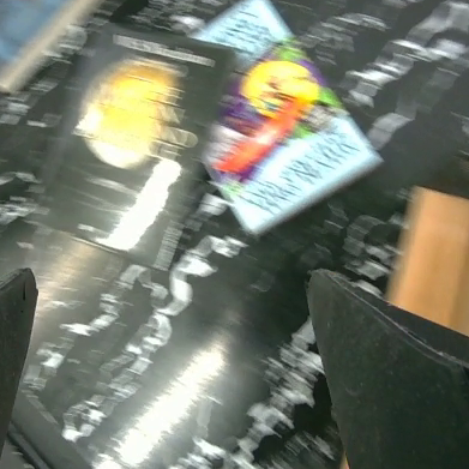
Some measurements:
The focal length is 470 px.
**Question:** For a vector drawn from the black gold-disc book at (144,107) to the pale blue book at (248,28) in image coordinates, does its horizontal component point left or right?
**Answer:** Right

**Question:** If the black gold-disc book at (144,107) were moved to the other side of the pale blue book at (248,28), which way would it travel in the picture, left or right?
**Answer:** Right

